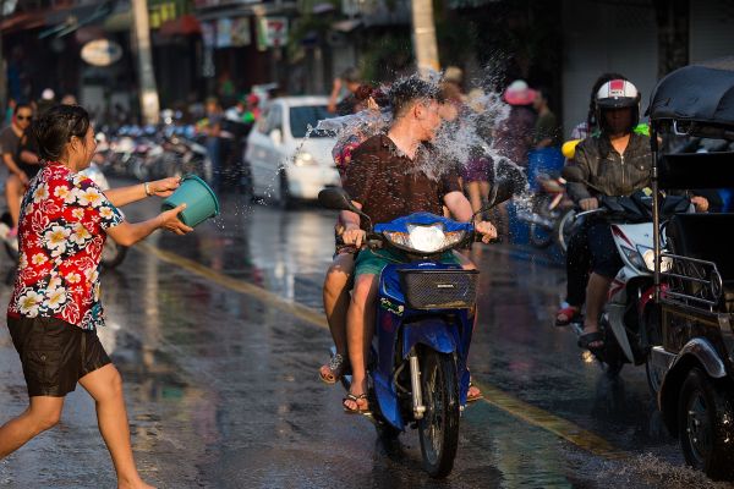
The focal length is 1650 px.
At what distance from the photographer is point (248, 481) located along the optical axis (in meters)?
6.97

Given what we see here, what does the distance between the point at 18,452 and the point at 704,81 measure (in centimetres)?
346

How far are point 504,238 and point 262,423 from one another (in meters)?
1.51

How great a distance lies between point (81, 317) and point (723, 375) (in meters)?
2.54

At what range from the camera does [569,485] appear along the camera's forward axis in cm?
685

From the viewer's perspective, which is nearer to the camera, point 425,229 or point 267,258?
point 425,229

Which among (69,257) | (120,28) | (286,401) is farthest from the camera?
(120,28)

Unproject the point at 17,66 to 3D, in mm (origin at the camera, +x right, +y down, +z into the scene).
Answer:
(-14495, -7387, 68312)

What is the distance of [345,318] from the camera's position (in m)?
7.69

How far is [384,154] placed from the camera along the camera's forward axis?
7.58 metres

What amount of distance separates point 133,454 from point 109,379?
3.87 ft

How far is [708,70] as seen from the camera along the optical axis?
695 cm

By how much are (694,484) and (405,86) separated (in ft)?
7.41

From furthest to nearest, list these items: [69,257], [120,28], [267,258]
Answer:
[120,28]
[267,258]
[69,257]

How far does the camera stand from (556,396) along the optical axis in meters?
8.89

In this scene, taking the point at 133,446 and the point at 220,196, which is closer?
the point at 133,446

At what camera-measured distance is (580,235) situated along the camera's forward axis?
9.46 meters

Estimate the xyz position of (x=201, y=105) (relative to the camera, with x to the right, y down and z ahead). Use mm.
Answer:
(-4170, -3493, 41406)

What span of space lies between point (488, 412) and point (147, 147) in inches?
1086

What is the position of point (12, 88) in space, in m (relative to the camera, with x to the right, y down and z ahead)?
(-14.48, -6.38, 67.31)

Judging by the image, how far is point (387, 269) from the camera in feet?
23.6

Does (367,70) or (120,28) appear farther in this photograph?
(120,28)

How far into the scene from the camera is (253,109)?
32.5m
